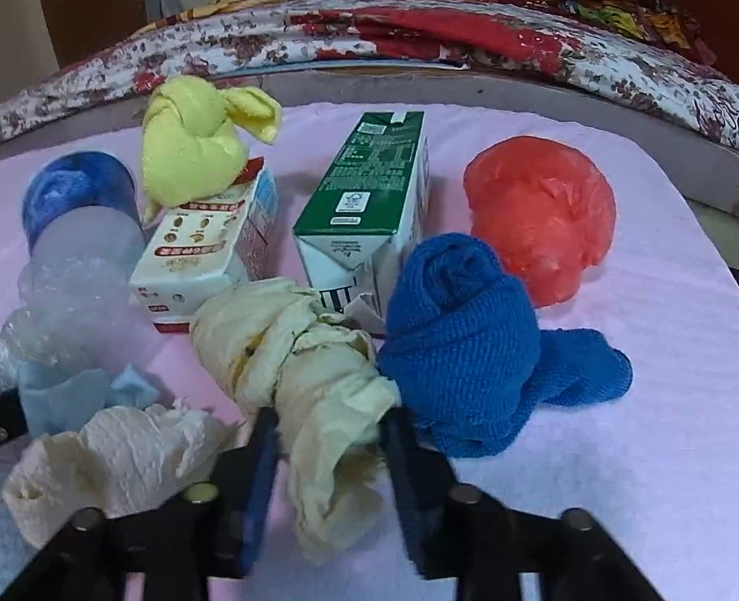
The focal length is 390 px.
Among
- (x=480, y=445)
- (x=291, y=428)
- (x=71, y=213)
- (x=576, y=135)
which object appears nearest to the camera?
(x=291, y=428)

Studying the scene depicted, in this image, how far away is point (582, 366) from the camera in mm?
127

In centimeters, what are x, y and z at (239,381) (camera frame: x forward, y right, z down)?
(11.9, -4.2, 2.6)

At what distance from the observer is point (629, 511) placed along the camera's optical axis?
0.348ft

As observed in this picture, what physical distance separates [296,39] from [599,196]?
0.380 m

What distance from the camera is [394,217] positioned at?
132mm

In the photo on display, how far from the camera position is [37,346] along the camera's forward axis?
11.7 centimetres

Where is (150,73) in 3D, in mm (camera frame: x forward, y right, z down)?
(400, -284, -314)

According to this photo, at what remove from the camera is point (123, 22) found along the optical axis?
139.2cm

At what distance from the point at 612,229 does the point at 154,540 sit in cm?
21.8

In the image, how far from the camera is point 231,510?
0.223ft

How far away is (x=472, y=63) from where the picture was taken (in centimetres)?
36.4

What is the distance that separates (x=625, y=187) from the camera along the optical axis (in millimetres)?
253

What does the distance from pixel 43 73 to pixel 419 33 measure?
9.164ft

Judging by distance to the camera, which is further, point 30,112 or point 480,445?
point 30,112

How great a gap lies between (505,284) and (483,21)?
1.423 ft

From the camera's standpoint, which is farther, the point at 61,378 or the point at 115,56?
the point at 115,56

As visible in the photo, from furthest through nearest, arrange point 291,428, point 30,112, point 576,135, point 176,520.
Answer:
point 30,112 > point 576,135 > point 291,428 > point 176,520

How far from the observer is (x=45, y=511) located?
68 millimetres

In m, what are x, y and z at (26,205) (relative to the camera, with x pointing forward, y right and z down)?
(0.153, -0.193, -0.059)

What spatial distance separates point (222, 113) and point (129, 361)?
0.454ft

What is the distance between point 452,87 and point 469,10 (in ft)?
0.913

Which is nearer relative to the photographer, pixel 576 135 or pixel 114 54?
pixel 576 135
